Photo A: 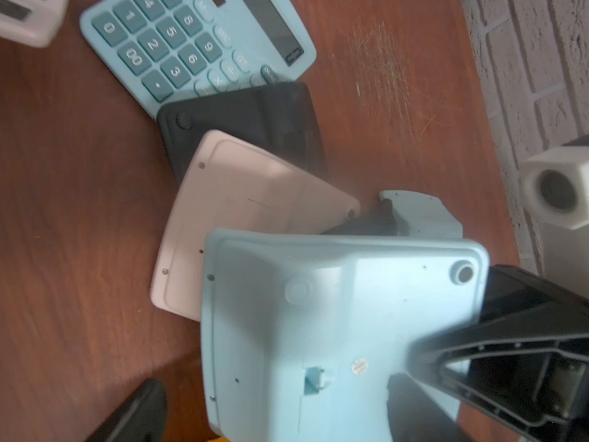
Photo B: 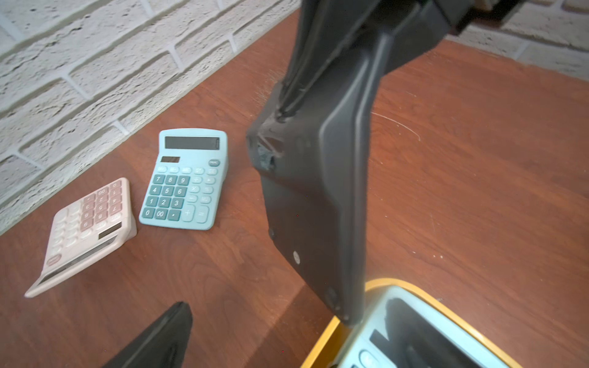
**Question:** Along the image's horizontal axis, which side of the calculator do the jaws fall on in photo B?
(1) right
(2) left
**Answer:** (1) right

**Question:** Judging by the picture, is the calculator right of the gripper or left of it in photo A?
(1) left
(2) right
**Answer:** (1) left

